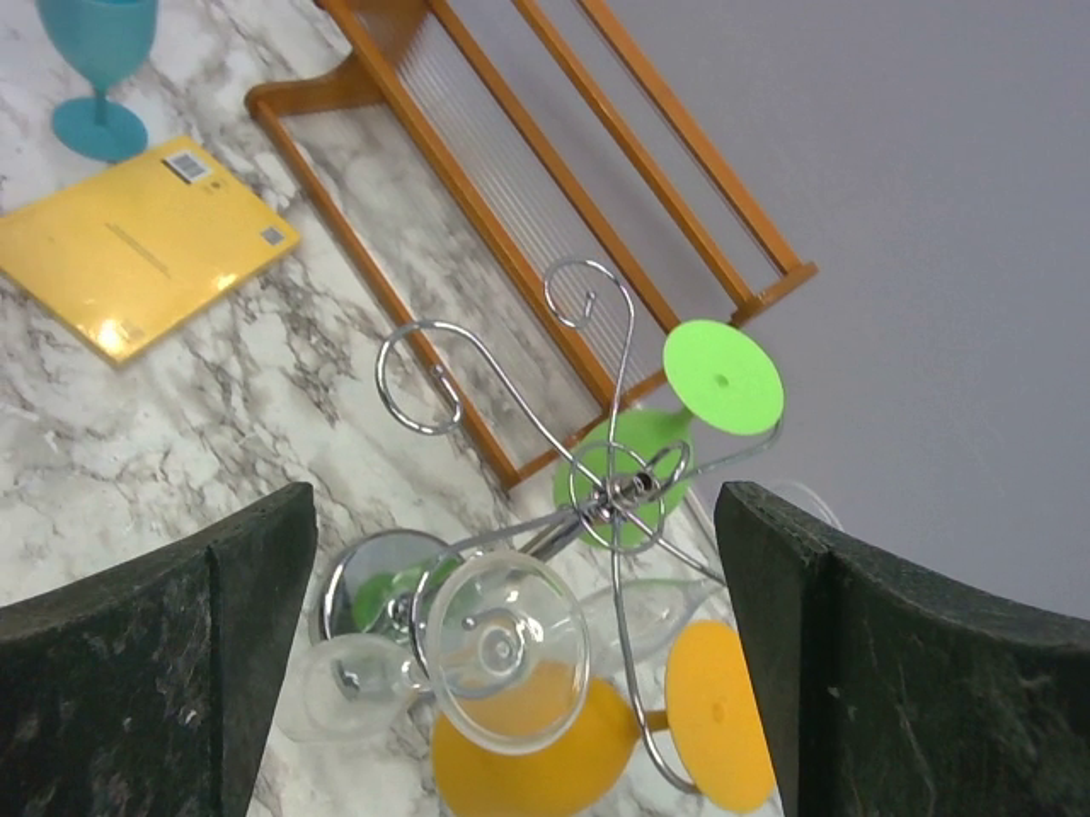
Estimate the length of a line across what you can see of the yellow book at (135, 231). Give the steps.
Physical size ≈ 15.1 cm
Opposite edges: (98, 175), (191, 314)
Apparent size = √((191 − 98)² + (314 − 175)²) = 167 px
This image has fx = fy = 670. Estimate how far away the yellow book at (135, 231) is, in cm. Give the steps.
Depth = focal length × physical size / apparent size = 670 × 15.1 / 167 = 60.6 cm
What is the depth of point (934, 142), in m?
0.53
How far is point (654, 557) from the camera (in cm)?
72.9
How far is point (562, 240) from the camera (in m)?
0.72
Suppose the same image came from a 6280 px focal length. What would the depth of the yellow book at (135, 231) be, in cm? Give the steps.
Depth = focal length × physical size / apparent size = 6280 × 15.1 / 167 = 567.8 cm
